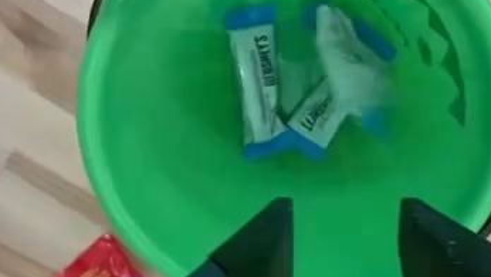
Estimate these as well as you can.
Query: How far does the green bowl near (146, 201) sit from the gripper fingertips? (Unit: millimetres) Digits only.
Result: 121
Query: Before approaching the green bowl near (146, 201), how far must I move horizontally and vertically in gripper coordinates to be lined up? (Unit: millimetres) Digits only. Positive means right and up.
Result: (-82, -36)
